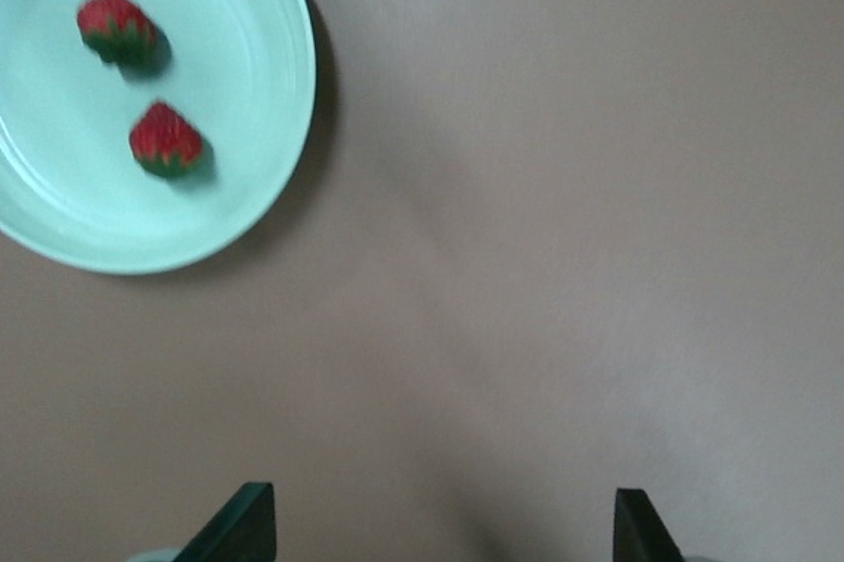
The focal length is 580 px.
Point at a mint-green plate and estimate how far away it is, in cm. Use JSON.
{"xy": [81, 204], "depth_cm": 29.8}
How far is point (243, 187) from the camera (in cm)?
29.3
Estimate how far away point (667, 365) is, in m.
0.318
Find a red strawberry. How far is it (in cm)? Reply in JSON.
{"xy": [164, 139], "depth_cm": 27.3}
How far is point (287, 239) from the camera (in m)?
0.308
